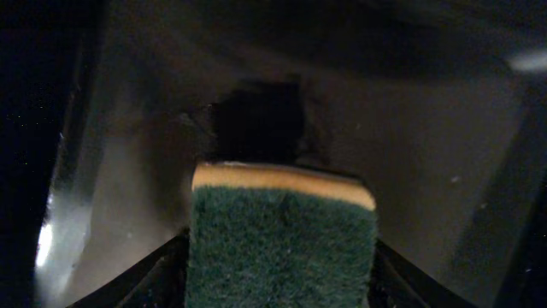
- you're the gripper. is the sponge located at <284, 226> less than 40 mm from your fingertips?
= Yes
